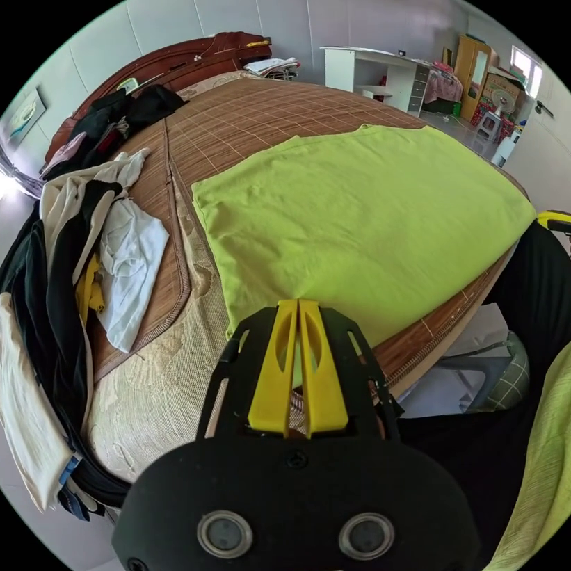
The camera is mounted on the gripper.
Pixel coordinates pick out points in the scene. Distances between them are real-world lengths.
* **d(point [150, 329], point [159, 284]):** 6.8 centimetres
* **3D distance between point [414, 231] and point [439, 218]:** 5.8 centimetres
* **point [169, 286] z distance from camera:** 24.7 centimetres
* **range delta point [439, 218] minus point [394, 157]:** -9.2 centimetres
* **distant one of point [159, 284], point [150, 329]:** point [159, 284]
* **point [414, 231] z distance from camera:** 20.6 centimetres
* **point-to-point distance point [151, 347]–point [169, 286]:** 8.6 centimetres
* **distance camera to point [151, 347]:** 19.9 centimetres
